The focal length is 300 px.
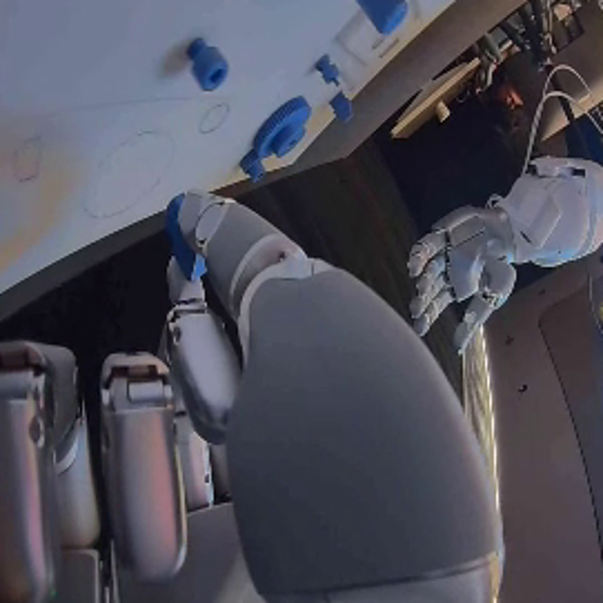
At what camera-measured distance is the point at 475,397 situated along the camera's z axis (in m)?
2.14

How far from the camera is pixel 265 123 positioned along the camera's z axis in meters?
0.24

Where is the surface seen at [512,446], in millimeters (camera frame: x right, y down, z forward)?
(1371, 704, 1604)

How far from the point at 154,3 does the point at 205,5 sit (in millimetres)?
22

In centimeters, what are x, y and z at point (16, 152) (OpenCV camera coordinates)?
(-10.4, -4.8, 7.6)

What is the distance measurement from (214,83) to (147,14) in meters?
0.04

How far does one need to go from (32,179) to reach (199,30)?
0.282 feet

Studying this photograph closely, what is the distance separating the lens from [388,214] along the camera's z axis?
6.328ft

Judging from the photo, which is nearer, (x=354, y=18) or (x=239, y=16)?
(x=239, y=16)

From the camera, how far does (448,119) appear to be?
2.00 meters

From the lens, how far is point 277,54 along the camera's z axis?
0.16 metres

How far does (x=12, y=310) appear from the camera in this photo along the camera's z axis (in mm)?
154

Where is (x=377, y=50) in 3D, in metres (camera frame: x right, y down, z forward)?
(0.075, -0.186, 0.245)

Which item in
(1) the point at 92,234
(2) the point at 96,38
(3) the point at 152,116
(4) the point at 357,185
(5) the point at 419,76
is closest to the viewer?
(2) the point at 96,38

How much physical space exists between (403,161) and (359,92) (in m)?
2.24

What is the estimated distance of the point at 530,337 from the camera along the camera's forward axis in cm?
212.9

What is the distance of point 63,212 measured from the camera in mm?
128

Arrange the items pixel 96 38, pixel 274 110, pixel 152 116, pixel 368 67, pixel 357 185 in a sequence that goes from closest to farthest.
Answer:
pixel 96 38 < pixel 152 116 < pixel 274 110 < pixel 368 67 < pixel 357 185

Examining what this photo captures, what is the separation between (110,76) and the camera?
3.19 inches

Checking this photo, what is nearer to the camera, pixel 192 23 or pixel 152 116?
pixel 192 23

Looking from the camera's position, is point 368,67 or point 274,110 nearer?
point 274,110

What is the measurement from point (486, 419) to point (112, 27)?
95.35 inches

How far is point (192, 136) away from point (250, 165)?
0.10 m
